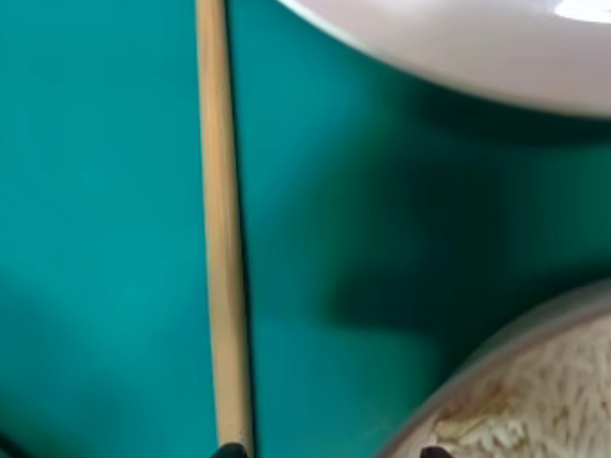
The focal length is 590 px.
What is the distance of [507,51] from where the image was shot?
9.1 centimetres

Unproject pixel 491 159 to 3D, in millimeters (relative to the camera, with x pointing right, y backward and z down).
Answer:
(35, -109, -13)

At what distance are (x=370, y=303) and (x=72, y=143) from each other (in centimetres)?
7.5

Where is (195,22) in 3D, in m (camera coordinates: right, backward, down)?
(-0.022, -0.121, -0.041)

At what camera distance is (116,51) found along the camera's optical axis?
0.127 meters

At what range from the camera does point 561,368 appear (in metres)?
0.100

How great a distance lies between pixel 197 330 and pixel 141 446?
0.116 feet

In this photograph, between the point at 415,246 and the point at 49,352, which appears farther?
the point at 49,352

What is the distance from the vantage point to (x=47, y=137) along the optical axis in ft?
0.445

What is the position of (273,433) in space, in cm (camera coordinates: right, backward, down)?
(-0.7, -13.1, 4.6)

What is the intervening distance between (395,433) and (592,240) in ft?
0.169

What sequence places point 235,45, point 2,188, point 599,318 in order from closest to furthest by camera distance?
point 599,318 → point 235,45 → point 2,188

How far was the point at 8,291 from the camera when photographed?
14.6cm

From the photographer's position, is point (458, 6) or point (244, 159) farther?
point (244, 159)

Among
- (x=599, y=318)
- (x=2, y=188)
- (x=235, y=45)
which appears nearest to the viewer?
(x=599, y=318)

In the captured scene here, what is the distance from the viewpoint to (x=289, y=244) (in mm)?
123

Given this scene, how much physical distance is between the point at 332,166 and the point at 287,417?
0.056 m

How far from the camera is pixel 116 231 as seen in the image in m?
0.134

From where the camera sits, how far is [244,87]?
12.0 cm

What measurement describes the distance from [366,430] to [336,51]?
7.8 centimetres

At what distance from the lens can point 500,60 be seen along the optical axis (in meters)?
0.090

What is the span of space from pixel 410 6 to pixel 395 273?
0.162 ft

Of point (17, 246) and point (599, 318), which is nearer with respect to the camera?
point (599, 318)
